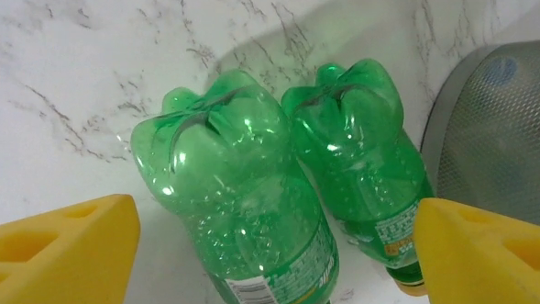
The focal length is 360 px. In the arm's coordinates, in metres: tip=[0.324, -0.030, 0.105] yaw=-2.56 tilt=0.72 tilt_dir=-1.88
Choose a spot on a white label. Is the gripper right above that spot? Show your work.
White label: at (258, 302)
Spot straight below the gripper: (219, 180)
Error right in the image ≈ 0.021 m
Error up in the image ≈ -0.058 m
Image right, in the arm's axes = (cos(yaw), sin(yaw)) = (cos(-2.56), sin(-2.56)) = (-0.836, -0.549)
Image up, in the arm's axes = (-sin(yaw), cos(yaw)) = (0.549, -0.836)
Move = error right · image right + error up · image up = 0.021 · (-0.836, -0.549) + (-0.058) · (0.549, -0.836) = (-0.049, 0.037) m
Target = tip + move = (0.324, -0.030) + (-0.049, 0.037) = (0.275, 0.007) m
Length of the move = √((-0.049)² + 0.037²) = 0.061 m
Lined up (within 0.02 m)? 0.061 ≥ 0.02, so no
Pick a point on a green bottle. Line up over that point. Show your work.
Green bottle: at (215, 160)
Spot straight below the gripper: (219, 180)
Error right in the image ≈ -0.001 m
Error up in the image ≈ 0.007 m
Image right, in the arm's axes = (cos(yaw), sin(yaw)) = (cos(-2.56), sin(-2.56)) = (-0.836, -0.549)
Image up, in the arm's axes = (-sin(yaw), cos(yaw)) = (0.549, -0.836)
Move = error right · image right + error up · image up = -0.001 · (-0.836, -0.549) + 0.007 · (0.549, -0.836) = (0.005, -0.005) m
Target = tip + move = (0.324, -0.030) + (0.005, -0.005) = (0.329, -0.035) m
Length of the move = √(0.005² + (-0.005)²) = 0.007 m
Lined up before the move (within 0.02 m)? 0.007 < 0.02, so yes
